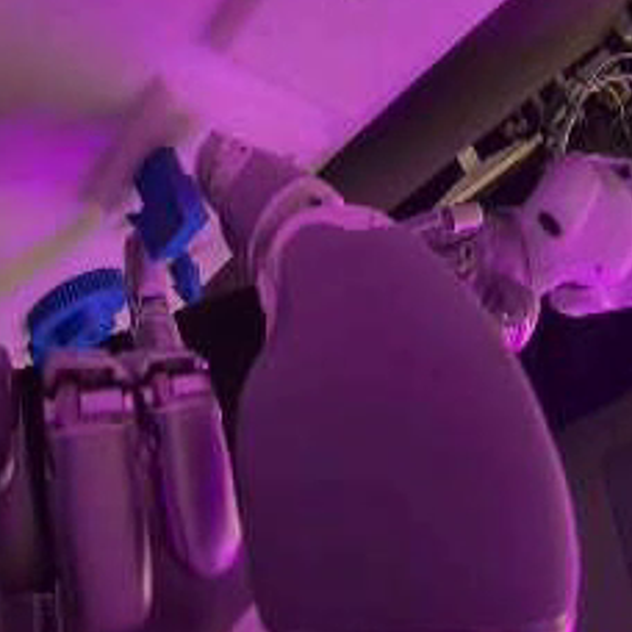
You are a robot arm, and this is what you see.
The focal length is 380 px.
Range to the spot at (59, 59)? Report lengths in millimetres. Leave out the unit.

65

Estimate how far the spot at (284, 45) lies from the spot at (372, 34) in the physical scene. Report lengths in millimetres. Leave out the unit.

46

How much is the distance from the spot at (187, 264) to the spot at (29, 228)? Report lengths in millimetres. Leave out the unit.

117

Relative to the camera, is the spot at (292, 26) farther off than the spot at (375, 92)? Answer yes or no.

no

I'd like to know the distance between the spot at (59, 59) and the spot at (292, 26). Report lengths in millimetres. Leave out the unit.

69

